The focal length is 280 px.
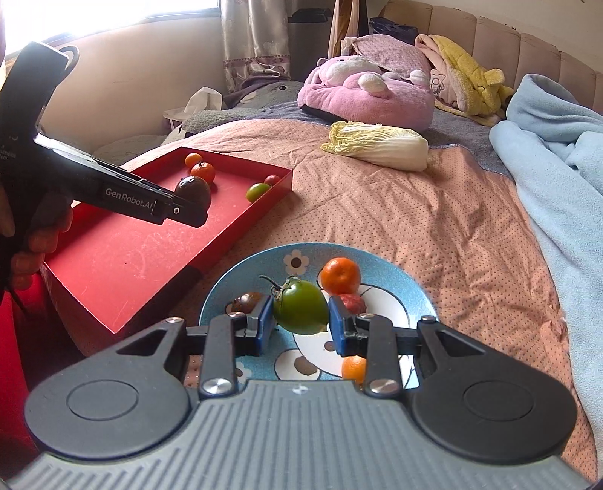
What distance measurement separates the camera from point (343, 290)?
257 mm

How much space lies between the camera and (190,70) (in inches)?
51.33

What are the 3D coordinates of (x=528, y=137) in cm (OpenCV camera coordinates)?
(44.7, -19.4, 39.2)

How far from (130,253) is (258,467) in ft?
1.085

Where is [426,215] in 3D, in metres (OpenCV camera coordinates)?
(0.169, -0.029, 0.356)

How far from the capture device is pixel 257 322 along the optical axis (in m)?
0.103

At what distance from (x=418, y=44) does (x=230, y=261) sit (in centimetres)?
141.2

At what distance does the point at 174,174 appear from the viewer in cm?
45.5

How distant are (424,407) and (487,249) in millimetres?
362

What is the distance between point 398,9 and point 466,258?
1902 millimetres

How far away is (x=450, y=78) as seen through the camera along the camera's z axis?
35.97 inches

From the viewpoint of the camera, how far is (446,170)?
475 millimetres

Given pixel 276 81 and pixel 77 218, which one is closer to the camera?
pixel 77 218

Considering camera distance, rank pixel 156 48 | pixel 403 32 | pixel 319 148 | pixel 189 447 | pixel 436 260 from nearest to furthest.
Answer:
pixel 189 447 → pixel 436 260 → pixel 319 148 → pixel 156 48 → pixel 403 32

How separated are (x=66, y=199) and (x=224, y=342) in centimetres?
16.1

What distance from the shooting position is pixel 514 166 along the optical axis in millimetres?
413

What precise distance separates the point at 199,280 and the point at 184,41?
5.043 feet

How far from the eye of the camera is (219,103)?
1.272 metres

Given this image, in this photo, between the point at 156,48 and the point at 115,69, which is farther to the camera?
the point at 156,48

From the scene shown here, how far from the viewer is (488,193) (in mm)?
399

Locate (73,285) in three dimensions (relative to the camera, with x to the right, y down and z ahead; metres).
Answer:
(-0.263, 0.057, 0.244)

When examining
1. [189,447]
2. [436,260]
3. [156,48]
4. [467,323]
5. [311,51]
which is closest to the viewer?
[189,447]

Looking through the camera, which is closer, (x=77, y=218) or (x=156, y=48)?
(x=77, y=218)
